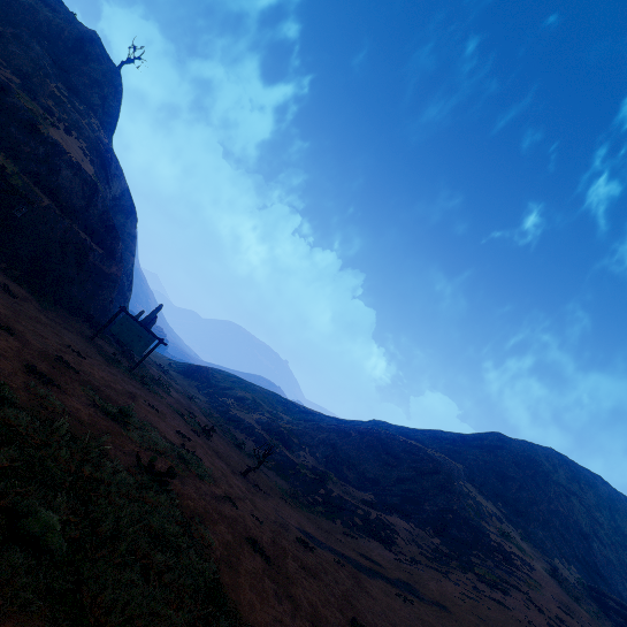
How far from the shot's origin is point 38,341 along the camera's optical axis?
10270 mm

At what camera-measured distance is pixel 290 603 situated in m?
6.78

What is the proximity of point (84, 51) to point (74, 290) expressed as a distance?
31.7m

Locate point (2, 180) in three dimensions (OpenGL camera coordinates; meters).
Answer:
(-10.98, 4.70, -13.47)

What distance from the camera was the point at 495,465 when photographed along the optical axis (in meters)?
41.2

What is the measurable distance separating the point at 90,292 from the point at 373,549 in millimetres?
21343

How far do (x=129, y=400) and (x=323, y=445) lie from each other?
25.8 m

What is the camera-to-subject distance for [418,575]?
16097mm

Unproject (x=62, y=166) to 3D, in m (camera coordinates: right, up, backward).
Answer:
(-14.13, 8.27, -21.39)

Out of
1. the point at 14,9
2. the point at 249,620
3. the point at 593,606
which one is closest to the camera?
the point at 249,620

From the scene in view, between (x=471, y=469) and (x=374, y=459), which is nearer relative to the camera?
(x=374, y=459)

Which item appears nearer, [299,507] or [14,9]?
[299,507]

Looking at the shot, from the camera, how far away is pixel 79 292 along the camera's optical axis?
70.5 ft

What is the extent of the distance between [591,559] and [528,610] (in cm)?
2451

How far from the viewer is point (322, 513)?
21.3 metres

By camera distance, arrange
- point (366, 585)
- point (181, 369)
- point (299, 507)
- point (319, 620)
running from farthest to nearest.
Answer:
point (181, 369), point (299, 507), point (366, 585), point (319, 620)

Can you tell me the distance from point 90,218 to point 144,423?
18.0m

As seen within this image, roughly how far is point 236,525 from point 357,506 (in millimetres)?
17030

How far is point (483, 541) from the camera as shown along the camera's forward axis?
2352 cm

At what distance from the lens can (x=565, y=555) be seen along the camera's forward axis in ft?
102

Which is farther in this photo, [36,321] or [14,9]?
[14,9]

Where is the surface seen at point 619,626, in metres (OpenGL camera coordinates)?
(20.27, -20.75, -23.34)

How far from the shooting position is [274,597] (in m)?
6.56
